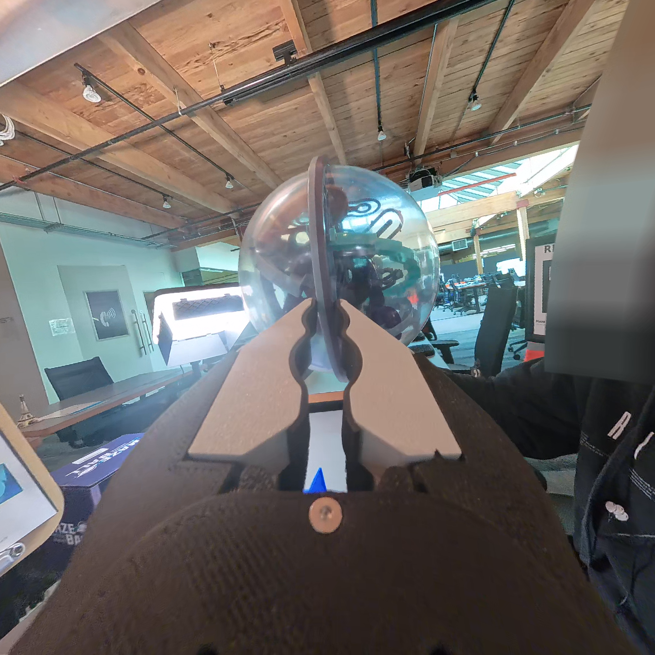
Camera distance of the wooden ceiling @ column 239, row 58?
A: 100.4in B: 54.9in C: 30.1in
=> A
Camera distance of the bright light panel @ column 198, row 319?
A: 68.2in B: 23.7in C: 14.0in D: 40.2in
=> B
Camera distance of the spot at pixel column 181, row 430?
A: 2.7in B: 9.7in C: 6.4in D: 4.2in
=> A
Camera distance of the spot at pixel column 238, row 273?
A: 13.9in B: 7.0in C: 9.9in D: 5.0in
=> B
